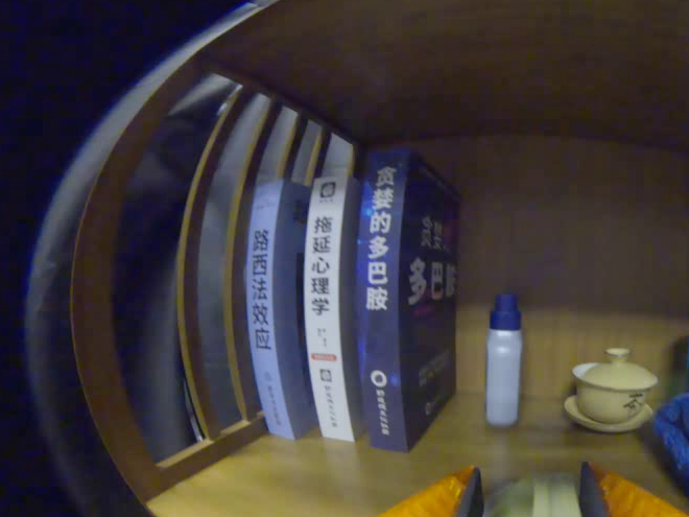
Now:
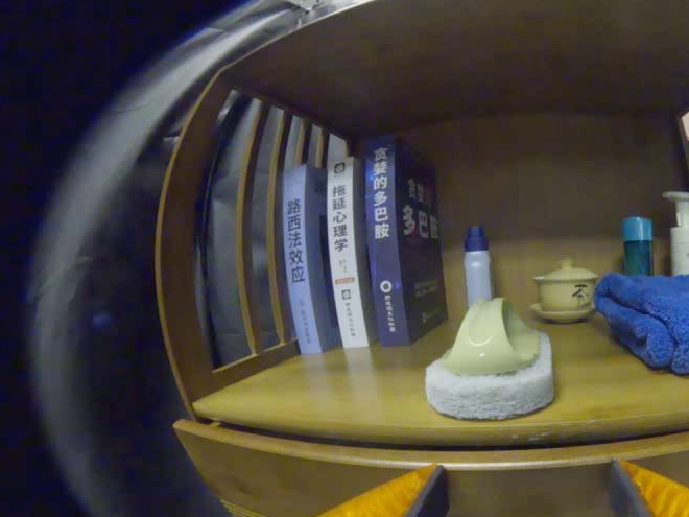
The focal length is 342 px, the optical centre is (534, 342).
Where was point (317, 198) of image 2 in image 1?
[295, 230]
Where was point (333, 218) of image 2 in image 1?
[312, 266]
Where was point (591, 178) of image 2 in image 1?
[656, 235]
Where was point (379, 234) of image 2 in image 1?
[373, 303]
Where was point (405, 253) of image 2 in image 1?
[408, 330]
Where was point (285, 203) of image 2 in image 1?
[250, 233]
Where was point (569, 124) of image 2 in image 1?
[637, 161]
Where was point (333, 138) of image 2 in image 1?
[336, 139]
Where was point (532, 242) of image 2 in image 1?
[573, 311]
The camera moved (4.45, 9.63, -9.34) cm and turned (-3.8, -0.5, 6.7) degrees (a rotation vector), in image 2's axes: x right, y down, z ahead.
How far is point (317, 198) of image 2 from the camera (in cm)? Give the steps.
Match in image 1: (295, 230)
Lens distortion: too large to triangulate
Estimated depth: about 30.9 cm
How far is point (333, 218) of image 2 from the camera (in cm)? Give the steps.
Match in image 1: (312, 266)
Lens distortion: too large to triangulate
Estimated depth: about 31.4 cm
